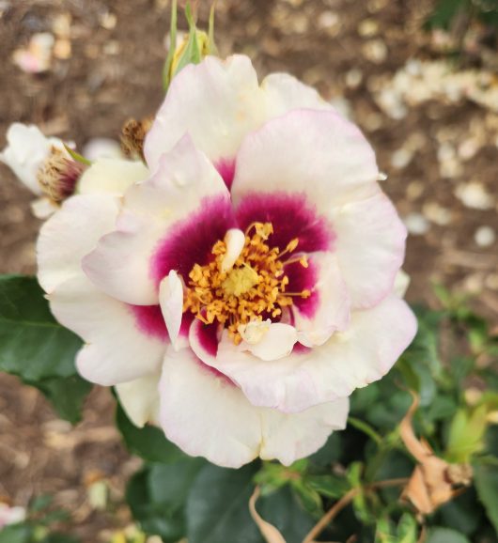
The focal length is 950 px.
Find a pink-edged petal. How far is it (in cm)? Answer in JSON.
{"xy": [322, 361], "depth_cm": 19.5}
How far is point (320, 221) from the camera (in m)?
0.201
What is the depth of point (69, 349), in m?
0.217
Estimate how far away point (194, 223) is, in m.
0.197
